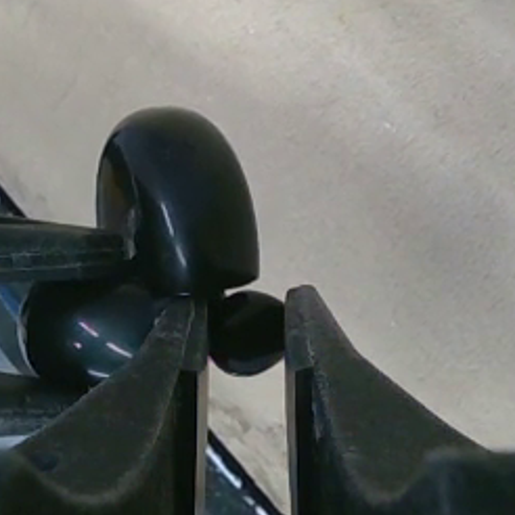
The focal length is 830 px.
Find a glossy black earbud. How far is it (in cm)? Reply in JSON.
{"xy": [172, 189], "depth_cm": 13.5}
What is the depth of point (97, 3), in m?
0.286
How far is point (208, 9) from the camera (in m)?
0.249
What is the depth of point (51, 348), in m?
0.137
